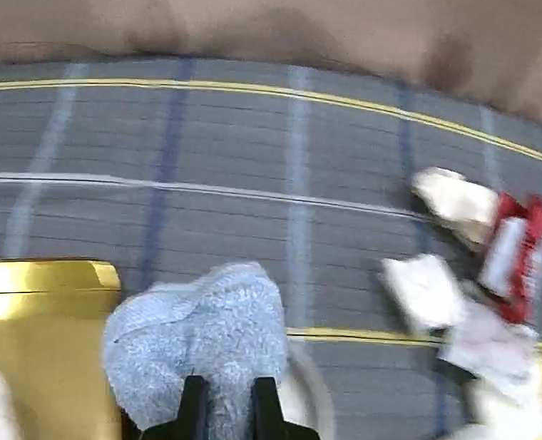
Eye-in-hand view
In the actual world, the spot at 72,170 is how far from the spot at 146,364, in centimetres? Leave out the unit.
24.6
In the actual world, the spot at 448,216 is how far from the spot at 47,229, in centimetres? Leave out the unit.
30.2
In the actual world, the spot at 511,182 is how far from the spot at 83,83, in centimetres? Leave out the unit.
42.8
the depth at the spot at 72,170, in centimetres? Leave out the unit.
31.7
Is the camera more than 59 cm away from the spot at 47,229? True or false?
False.
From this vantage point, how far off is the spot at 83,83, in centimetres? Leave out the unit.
36.5
